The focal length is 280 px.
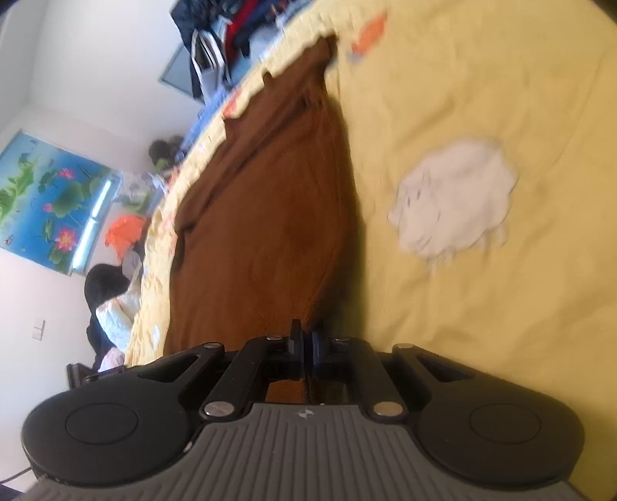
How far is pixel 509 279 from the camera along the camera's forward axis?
0.298 ft

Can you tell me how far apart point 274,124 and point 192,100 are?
2773 millimetres

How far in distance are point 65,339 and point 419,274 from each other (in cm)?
250.5

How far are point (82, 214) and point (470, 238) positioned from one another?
9.534 ft

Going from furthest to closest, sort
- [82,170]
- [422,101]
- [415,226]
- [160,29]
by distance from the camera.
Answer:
1. [82,170]
2. [160,29]
3. [422,101]
4. [415,226]

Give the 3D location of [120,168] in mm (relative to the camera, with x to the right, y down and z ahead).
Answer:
(-1919, -927, 2515)

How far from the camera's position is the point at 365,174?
0.189 metres

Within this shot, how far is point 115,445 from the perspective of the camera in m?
0.038

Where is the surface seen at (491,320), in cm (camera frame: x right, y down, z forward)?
(7.3, 2.4, 9.2)

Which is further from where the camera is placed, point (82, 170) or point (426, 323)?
point (82, 170)

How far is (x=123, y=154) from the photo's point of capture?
2592 millimetres

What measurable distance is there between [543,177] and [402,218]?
80mm

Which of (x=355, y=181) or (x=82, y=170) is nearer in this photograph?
(x=355, y=181)

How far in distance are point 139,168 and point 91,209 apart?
0.764m

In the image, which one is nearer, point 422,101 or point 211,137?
point 422,101

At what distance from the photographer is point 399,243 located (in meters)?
0.148

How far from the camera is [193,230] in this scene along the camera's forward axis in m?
0.477

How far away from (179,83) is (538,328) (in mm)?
3054

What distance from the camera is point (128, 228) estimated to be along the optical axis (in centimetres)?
158.1

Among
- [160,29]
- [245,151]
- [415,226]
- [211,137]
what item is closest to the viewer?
[415,226]

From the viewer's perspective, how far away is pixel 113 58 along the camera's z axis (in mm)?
1825

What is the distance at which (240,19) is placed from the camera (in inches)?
56.52

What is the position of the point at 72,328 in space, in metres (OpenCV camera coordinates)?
(-1.822, 0.573, 1.698)
